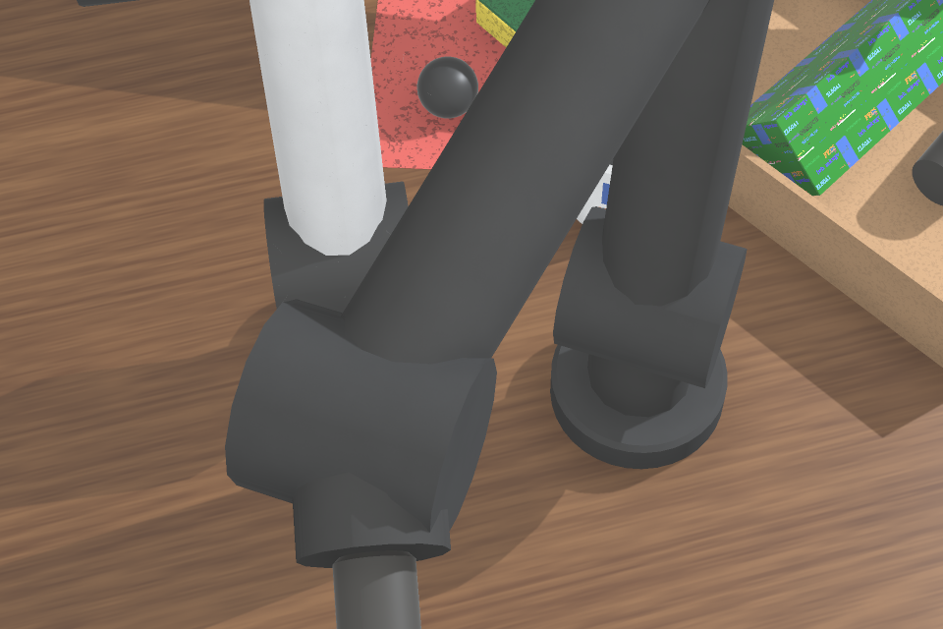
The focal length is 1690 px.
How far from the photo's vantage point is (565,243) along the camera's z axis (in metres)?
1.39

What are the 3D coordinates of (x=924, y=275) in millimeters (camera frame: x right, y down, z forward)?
(367, -31, 1364)

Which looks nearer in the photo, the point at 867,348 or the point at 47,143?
the point at 867,348

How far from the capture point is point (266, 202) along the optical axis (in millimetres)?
1206

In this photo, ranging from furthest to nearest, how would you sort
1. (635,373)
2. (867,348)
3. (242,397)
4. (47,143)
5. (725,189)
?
1. (47,143)
2. (867,348)
3. (635,373)
4. (725,189)
5. (242,397)

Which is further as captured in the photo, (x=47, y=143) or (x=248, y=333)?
(x=47, y=143)

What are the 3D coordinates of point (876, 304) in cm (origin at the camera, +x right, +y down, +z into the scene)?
(32.1, -0.8, 133.4)

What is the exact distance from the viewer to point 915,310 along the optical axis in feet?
4.27

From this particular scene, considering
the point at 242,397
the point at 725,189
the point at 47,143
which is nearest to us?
the point at 242,397

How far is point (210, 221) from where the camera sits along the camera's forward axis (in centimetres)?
140.6

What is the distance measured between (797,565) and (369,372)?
1.698ft

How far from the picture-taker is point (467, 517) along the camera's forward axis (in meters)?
1.26

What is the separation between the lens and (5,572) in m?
1.25

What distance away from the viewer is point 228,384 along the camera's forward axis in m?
1.32

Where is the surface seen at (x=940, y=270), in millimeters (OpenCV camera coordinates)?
(380, -35, 1366)

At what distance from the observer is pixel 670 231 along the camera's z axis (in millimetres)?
1085

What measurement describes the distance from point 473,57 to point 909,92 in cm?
37.6

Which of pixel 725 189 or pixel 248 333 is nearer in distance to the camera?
pixel 725 189

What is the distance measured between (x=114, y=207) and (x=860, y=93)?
62.3cm

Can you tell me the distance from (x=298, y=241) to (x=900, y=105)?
0.53 meters

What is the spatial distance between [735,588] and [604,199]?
325mm

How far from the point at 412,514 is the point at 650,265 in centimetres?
34.1

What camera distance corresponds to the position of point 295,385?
0.84 meters
